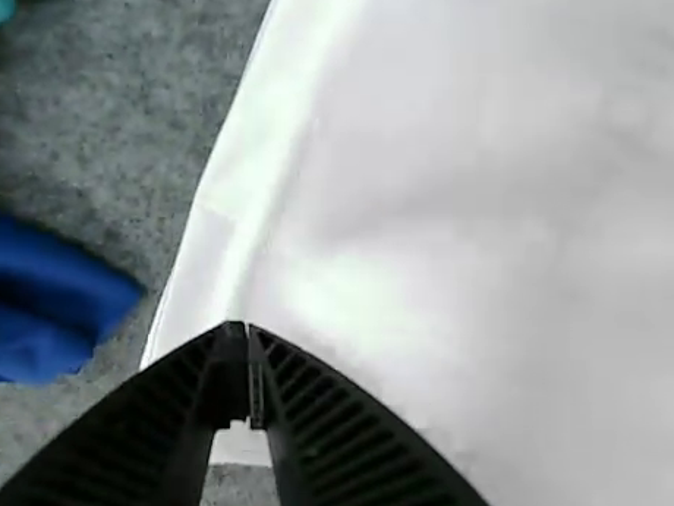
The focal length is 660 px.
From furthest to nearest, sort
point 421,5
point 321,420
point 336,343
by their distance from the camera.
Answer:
point 336,343 > point 421,5 > point 321,420

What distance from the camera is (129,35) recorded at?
13.9cm

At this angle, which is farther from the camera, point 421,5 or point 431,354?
point 431,354

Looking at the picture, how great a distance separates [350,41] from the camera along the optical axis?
14.5 centimetres

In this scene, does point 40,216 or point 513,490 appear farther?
point 513,490

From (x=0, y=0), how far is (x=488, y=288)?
125mm

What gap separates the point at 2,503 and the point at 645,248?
151 mm

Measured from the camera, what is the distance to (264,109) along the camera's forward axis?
148mm

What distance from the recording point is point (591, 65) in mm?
154

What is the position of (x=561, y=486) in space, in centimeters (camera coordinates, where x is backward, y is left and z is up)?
(-19.2, -6.1, -6.4)

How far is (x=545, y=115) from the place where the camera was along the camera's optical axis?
15.7 centimetres

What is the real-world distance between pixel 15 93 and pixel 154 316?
0.061 metres

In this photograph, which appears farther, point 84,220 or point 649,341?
point 649,341

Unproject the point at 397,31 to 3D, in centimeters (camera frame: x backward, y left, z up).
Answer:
(-14.6, -1.3, 4.8)

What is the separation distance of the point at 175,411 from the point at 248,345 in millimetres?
25

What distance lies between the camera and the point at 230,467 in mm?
180

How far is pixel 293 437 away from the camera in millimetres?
99

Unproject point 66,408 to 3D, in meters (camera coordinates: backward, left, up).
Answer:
(-0.169, 0.070, -0.040)

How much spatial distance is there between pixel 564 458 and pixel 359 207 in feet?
0.300

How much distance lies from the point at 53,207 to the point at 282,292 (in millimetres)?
58

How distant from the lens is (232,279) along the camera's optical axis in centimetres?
16.2

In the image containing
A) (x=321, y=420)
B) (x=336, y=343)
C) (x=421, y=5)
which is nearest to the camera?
(x=321, y=420)

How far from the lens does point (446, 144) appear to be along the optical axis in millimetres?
156
